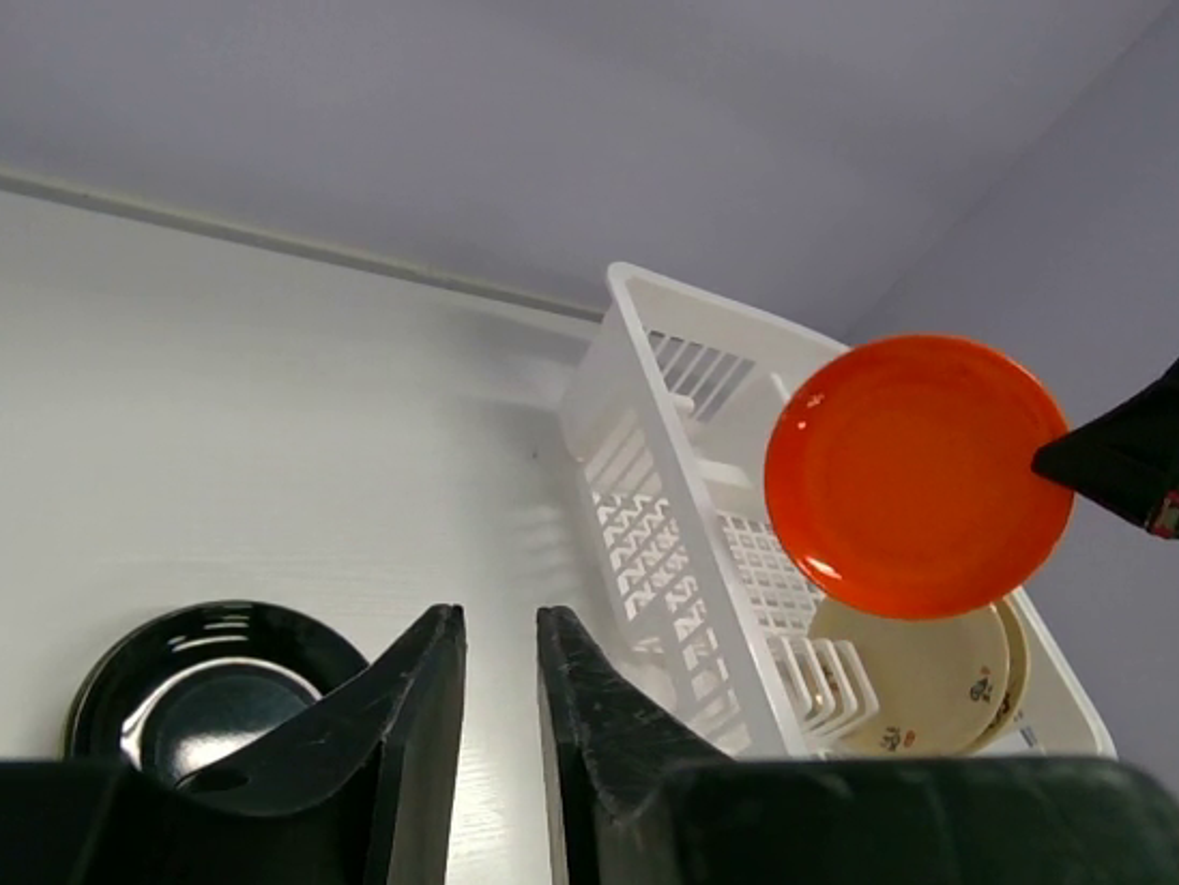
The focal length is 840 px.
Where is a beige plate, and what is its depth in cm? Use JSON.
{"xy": [937, 671], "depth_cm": 59.0}
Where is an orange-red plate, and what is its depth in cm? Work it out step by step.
Pixel: (907, 503)
Edges: (919, 336), (919, 617)
Apparent size = 617 - 336 = 281 px
Real size ≈ 15.1 cm
Distance from the camera = focal length × real size / apparent size = 840 × 15.1 / 281 = 45.1 cm
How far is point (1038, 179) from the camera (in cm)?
84.8
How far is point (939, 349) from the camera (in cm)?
44.6
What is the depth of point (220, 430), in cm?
54.0
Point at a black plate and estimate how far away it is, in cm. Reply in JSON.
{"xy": [211, 675], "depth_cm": 41.4}
